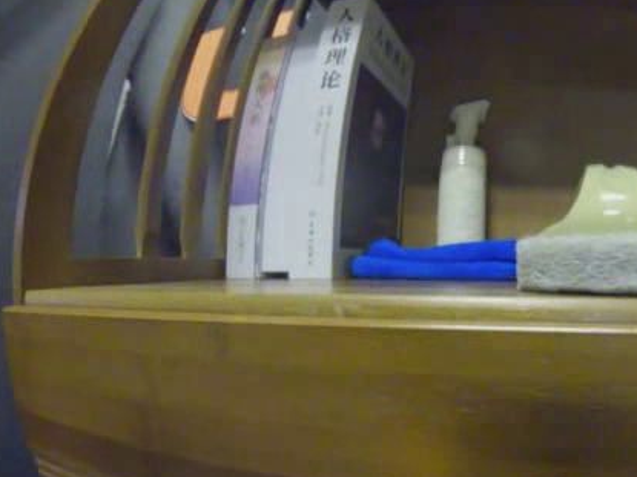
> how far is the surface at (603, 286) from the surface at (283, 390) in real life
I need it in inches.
Approx. 4.2 inches
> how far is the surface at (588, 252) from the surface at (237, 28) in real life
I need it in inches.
Approx. 14.8 inches
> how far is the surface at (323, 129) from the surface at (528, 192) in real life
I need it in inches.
Approx. 8.8 inches
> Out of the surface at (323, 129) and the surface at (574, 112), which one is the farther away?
The surface at (574, 112)
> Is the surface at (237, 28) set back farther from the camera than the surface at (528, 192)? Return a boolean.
False
